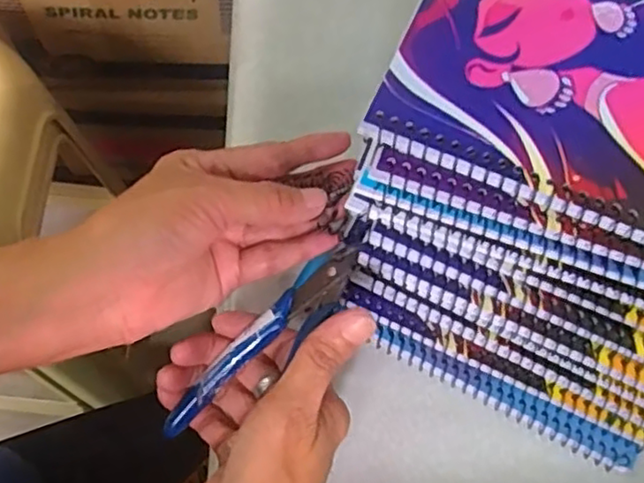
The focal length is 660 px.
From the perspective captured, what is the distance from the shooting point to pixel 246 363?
0.316m

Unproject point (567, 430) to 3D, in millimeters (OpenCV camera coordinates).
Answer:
(125, 99, 339)

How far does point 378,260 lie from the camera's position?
1.049 feet

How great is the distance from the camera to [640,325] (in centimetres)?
29.2

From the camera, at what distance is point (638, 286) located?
278 mm

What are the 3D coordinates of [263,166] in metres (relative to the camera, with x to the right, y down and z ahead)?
(-0.030, -0.034, 0.321)

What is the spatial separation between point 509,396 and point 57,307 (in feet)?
0.745

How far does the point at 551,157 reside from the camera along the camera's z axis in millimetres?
267

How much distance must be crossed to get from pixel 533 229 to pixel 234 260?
0.134 meters

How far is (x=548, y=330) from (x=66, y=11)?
2.141 ft

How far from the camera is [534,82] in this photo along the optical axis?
11.08 inches

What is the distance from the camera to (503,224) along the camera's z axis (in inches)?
10.84

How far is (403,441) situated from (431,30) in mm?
195

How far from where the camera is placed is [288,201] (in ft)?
0.994

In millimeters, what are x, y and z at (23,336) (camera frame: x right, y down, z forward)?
(-124, 40, 258)

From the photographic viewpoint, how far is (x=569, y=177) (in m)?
0.263

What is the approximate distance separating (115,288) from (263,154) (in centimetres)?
10.0
